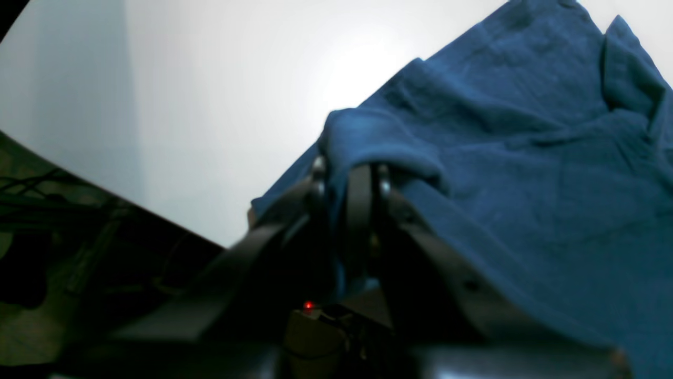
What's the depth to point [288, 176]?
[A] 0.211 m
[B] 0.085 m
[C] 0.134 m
[A]
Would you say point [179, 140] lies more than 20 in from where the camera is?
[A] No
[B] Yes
[A]
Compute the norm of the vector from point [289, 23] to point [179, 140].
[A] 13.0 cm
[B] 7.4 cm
[A]
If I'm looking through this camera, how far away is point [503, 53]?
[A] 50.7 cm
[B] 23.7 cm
[B]
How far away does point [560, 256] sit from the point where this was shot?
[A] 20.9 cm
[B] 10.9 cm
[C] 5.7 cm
[A]
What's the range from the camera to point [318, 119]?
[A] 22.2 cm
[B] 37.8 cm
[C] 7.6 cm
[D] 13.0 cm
[A]
